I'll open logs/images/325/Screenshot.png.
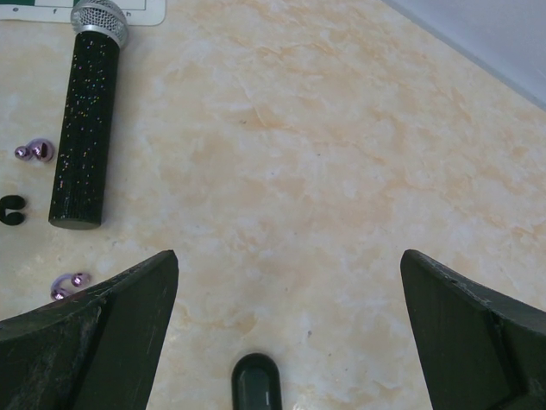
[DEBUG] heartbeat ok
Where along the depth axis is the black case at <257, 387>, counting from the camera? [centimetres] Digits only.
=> 30
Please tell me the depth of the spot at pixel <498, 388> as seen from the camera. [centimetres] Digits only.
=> 8
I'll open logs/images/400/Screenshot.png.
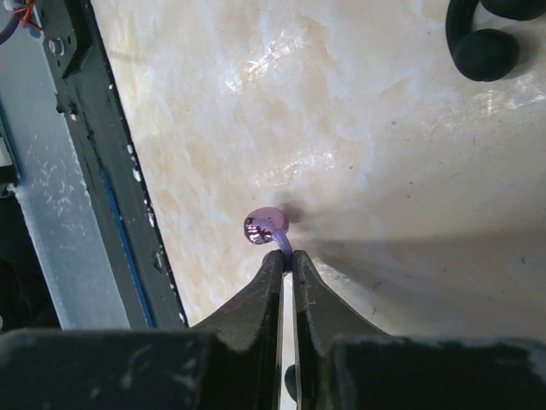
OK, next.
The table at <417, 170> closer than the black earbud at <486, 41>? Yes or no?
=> no
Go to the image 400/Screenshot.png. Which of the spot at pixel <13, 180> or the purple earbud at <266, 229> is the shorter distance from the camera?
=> purple earbud at <266, 229>
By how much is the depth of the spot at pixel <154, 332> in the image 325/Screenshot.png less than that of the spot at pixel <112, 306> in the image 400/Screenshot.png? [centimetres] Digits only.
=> 27
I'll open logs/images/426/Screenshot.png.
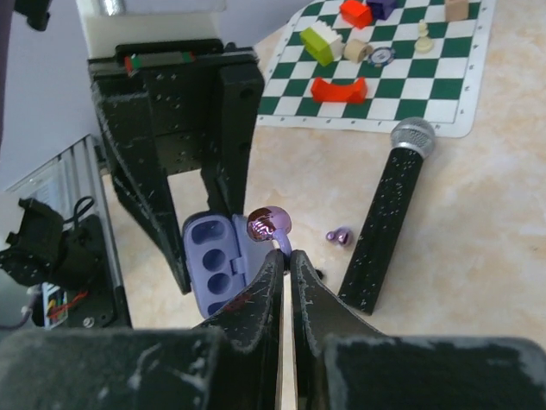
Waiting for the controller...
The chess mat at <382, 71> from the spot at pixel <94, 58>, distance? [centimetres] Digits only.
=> 45
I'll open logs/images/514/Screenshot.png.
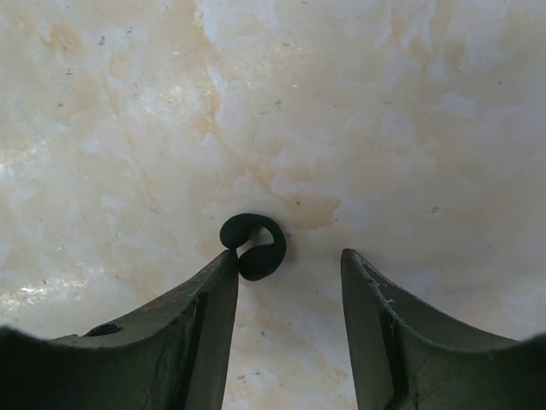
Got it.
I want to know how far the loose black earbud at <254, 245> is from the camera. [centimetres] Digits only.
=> 16
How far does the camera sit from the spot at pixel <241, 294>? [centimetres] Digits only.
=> 16
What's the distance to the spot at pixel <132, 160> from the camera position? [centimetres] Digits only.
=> 15
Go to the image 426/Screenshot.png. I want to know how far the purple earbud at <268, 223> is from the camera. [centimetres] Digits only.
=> 15
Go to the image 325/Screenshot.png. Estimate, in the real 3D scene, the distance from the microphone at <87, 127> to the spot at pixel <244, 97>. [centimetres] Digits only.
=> 16
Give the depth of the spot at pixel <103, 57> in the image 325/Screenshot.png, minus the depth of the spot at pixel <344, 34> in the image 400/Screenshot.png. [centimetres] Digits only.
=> 25
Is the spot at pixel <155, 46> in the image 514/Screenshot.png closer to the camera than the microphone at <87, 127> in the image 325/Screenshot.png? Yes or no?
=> yes
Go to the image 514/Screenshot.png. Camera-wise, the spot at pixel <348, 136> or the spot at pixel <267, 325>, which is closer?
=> spot at pixel <348, 136>
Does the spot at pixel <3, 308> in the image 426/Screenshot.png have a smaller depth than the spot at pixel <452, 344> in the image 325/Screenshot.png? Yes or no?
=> no
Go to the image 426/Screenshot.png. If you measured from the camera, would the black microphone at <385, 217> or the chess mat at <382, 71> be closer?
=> black microphone
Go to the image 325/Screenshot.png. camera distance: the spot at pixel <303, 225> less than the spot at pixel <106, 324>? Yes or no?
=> no
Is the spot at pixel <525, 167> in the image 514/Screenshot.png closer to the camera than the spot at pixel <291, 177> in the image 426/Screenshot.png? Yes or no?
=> yes
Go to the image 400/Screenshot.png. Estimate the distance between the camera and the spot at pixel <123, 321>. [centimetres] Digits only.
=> 38
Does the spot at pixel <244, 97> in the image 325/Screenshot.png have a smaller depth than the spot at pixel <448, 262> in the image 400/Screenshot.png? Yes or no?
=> no
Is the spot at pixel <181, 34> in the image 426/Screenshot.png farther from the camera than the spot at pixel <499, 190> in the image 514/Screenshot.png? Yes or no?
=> yes
